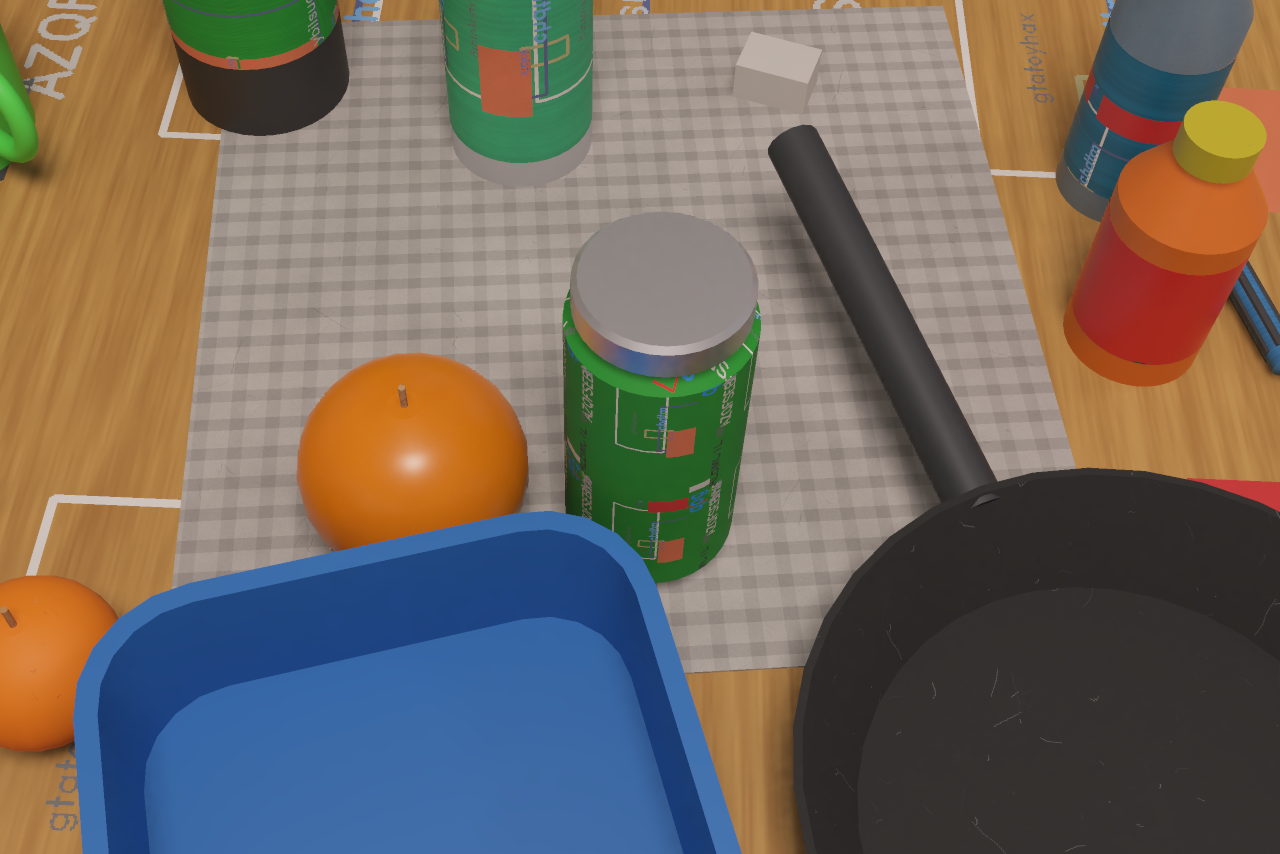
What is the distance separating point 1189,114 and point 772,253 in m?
0.187

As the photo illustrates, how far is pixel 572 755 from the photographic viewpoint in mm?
540

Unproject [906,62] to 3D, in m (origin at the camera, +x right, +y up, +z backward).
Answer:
(0.130, 0.178, -0.756)

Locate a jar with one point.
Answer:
[659, 384]

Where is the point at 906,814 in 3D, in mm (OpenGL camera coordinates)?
(92, -133, -530)

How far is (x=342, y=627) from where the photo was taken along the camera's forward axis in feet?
1.770

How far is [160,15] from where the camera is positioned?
760mm

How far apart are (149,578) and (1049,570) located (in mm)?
338

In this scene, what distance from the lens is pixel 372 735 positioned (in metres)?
0.542

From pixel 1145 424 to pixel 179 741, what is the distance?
397mm

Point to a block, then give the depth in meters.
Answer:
(776, 73), 0.720 meters

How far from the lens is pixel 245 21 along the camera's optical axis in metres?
0.659

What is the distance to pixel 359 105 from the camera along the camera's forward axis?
0.727m

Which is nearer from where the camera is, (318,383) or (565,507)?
(565,507)

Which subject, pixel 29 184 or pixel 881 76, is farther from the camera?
pixel 881 76

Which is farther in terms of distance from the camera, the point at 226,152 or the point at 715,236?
the point at 226,152

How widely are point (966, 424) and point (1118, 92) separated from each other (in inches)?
6.91

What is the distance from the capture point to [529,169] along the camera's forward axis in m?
0.692

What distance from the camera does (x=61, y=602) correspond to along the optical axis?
1.690 feet
